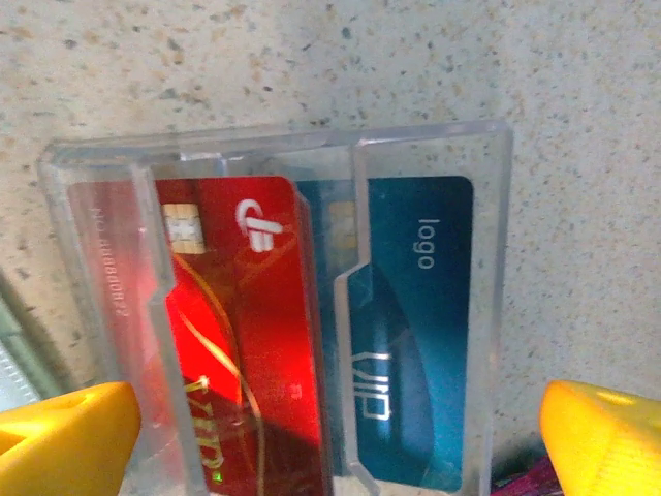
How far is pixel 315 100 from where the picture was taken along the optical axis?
4.87 inches

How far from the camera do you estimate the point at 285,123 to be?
12.1cm

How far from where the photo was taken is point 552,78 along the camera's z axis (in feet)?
0.572

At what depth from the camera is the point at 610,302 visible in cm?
25.3

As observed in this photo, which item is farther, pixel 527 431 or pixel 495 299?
pixel 527 431

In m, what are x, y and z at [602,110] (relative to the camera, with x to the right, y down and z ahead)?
(0.134, -0.071, 0.199)

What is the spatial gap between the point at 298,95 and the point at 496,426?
0.659 feet

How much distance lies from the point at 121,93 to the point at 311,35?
56 mm

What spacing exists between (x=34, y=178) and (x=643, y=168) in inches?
11.39

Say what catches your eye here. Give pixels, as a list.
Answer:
- credit cards (228, 311)
- clear case (280, 145)

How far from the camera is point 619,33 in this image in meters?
0.191

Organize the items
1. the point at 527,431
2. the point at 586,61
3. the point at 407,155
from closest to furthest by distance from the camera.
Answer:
the point at 407,155 < the point at 586,61 < the point at 527,431

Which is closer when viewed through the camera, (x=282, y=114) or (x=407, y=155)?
(x=282, y=114)

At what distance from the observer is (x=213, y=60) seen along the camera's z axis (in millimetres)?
107

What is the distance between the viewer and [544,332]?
221 mm

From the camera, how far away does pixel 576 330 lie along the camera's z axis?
0.239m

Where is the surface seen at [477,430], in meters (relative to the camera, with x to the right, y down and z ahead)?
(0.077, 0.094, 0.212)

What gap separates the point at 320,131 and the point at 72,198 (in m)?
0.071
